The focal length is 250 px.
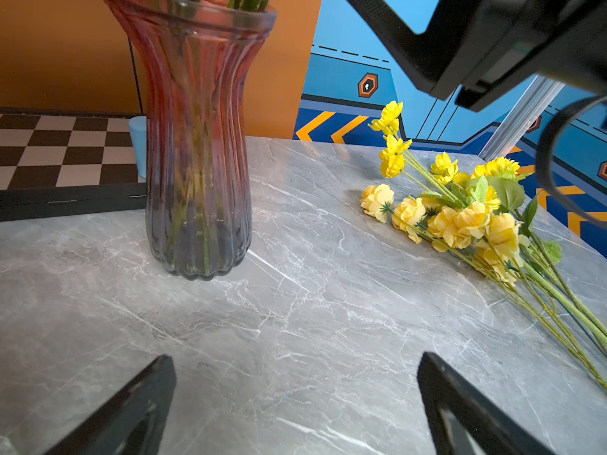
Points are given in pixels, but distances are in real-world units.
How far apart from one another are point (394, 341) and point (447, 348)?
0.062 meters

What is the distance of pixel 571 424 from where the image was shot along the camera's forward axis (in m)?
0.259

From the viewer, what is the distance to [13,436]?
160 millimetres

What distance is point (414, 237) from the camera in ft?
1.265

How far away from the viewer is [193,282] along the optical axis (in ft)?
0.847

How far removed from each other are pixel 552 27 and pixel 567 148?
2.478 feet

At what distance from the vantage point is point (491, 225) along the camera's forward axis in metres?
0.346

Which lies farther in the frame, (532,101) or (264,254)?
(532,101)

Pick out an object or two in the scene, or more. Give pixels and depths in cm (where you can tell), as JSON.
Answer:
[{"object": "chessboard", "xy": [41, 154], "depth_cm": 27.2}, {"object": "blue cup", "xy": [138, 145], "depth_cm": 26.1}, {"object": "dark ribbed glass vase", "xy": [198, 158]}]

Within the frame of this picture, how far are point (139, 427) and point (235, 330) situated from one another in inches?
6.56

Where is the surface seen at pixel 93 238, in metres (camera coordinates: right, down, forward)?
(-0.221, 0.011, 0.263)

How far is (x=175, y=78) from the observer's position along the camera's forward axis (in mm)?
140

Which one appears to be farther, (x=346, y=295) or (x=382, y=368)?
(x=346, y=295)

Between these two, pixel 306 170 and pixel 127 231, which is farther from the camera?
pixel 306 170

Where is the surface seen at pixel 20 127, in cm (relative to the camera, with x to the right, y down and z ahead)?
(-33.5, -11.1, 29.2)

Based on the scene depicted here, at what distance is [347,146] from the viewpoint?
55.5 cm

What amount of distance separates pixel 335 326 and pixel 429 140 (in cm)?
57.5

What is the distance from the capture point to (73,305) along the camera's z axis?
218 mm
